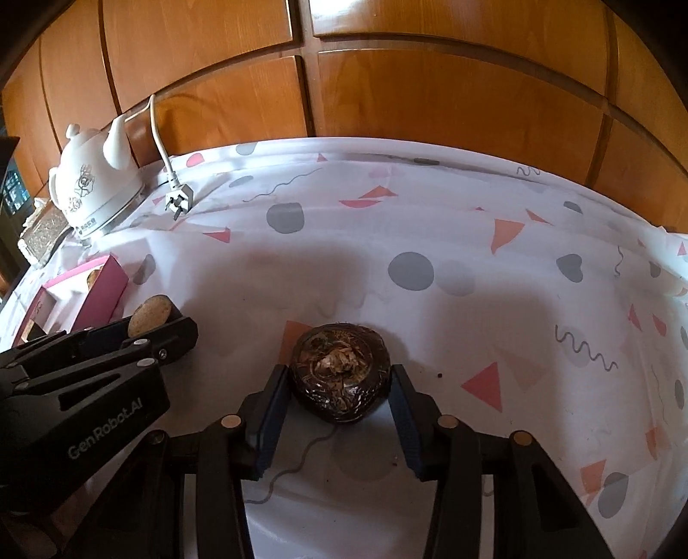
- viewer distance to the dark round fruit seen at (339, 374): 10 cm.
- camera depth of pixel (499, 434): 10 cm.
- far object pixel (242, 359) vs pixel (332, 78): Pixel (332, 78).
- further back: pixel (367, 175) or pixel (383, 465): Pixel (367, 175).
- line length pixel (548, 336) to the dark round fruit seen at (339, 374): 13 cm.
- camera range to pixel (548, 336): 13 cm.
